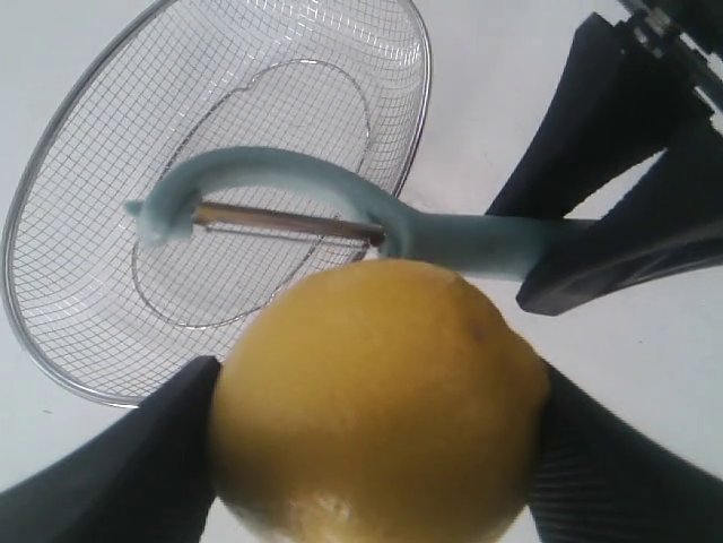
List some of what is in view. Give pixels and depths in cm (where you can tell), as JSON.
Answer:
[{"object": "pale-teal peeler", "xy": [476, 242], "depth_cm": 15.8}, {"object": "silver wire-mesh basket", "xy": [92, 261]}]

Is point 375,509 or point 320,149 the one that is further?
point 320,149

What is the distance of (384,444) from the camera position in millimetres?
85

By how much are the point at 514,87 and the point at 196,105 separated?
22.7 cm

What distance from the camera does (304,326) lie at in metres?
0.10

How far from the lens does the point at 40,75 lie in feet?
1.46

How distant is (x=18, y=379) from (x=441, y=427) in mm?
376

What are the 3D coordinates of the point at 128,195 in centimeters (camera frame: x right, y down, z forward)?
(-16.3, -3.6, 39.3)

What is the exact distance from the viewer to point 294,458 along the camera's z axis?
0.08m

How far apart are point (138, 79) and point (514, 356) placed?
1.166 ft

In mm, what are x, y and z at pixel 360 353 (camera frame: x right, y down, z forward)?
(0, 18, 94)

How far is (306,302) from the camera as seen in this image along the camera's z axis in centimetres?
10.4

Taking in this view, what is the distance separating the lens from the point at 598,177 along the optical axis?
17.7 cm

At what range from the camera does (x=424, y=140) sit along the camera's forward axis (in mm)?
388

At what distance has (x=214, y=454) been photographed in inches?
3.94

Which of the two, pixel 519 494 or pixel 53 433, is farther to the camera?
pixel 53 433

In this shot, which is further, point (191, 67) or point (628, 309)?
point (191, 67)

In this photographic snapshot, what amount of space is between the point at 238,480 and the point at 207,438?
0.042ft
